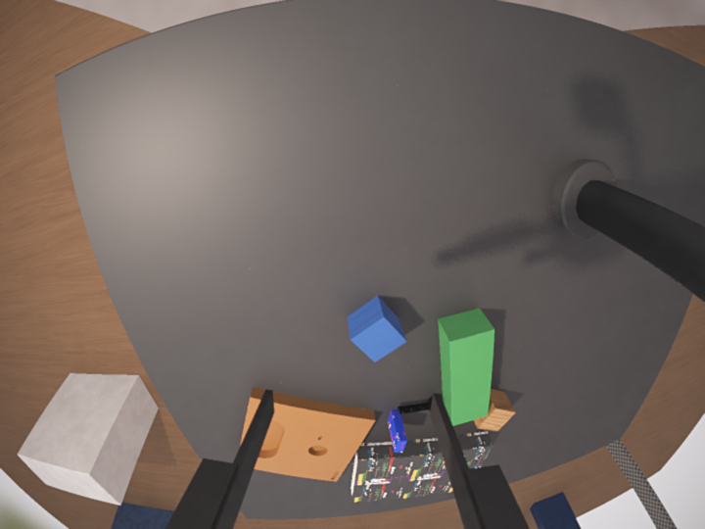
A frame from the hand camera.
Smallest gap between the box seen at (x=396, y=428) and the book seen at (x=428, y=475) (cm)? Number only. 5.3
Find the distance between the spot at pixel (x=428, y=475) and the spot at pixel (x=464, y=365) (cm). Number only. 26.5
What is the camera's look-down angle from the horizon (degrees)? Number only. 64
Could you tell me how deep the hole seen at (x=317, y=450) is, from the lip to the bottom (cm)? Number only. 1.0
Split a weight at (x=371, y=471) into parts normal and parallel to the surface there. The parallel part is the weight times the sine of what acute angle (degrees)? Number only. 0
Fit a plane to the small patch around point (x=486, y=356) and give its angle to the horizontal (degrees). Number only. 0
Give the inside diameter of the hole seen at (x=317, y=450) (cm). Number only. 2.8
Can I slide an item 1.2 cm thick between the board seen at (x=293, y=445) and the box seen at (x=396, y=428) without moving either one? Yes.
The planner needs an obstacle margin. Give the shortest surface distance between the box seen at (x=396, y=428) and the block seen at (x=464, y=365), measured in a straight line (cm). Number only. 6.2
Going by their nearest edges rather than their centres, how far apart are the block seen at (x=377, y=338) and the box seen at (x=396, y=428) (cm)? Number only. 13.1
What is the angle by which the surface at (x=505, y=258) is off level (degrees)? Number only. 0
